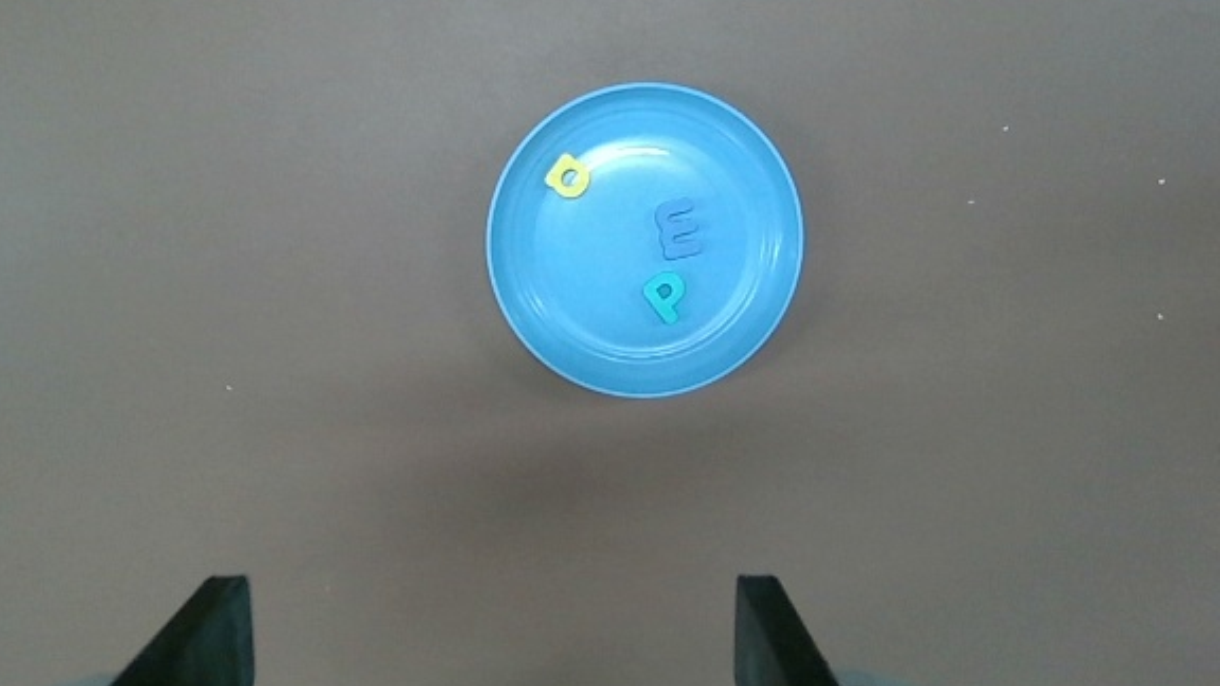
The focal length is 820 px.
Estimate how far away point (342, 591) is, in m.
0.57
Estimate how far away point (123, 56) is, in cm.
52.8
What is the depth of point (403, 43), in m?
0.52
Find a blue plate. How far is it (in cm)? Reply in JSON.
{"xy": [642, 229], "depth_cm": 52.8}
